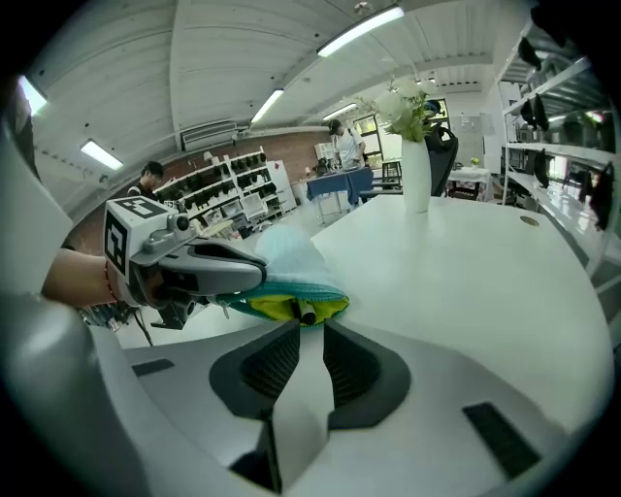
What's the z-distance of the pen near 307,315 from the camera?
=> About 15.0 cm
farther from camera: the point at 311,192 than the point at 249,298?
=> Yep
please estimate depth for the point at 313,231
=> About 245.1 cm
Could you estimate how far the point at 336,185 is from the camera?
=> About 191.7 cm
Of the point at 375,223 and the point at 253,301, which has the smaller depth?
=> The point at 253,301
